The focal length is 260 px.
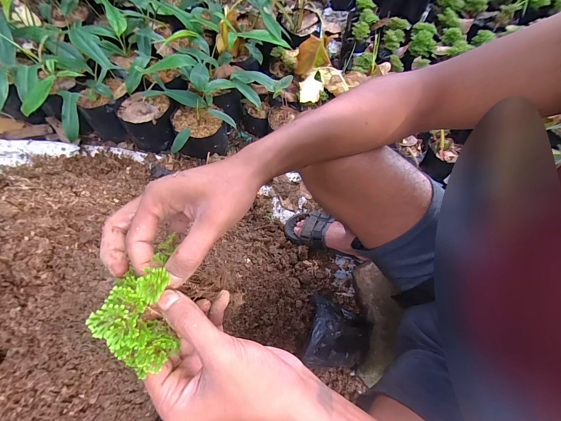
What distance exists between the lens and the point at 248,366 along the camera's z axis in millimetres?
176

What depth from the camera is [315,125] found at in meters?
0.28

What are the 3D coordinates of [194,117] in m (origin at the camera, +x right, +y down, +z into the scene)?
(-0.263, -0.286, 0.784)

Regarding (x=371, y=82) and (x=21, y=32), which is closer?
(x=371, y=82)

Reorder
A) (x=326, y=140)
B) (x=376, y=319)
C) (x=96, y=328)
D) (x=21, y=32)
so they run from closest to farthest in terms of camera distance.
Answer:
(x=96, y=328)
(x=326, y=140)
(x=376, y=319)
(x=21, y=32)

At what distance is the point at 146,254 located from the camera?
8.21 inches

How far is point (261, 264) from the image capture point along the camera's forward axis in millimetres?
685

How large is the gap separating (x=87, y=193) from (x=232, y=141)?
1.548ft

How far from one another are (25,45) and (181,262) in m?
1.12

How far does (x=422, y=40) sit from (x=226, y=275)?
1.16 m

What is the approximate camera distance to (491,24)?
1.14 m

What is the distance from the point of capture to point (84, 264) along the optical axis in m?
0.50

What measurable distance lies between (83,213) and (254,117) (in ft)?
1.84

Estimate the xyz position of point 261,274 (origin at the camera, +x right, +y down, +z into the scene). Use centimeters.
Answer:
(-4.8, 16.4, 66.3)

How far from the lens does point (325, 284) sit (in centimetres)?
74.9

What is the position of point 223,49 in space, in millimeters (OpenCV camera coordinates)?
(-187, -530, 844)

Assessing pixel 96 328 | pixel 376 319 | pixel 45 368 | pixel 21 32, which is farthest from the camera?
pixel 21 32

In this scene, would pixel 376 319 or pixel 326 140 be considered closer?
pixel 326 140

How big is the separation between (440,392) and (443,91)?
0.38m

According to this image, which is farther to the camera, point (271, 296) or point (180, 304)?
point (271, 296)

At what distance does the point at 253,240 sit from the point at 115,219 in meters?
0.50

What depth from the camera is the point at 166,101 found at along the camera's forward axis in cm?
80.5

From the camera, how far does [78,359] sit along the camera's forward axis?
18.83 inches
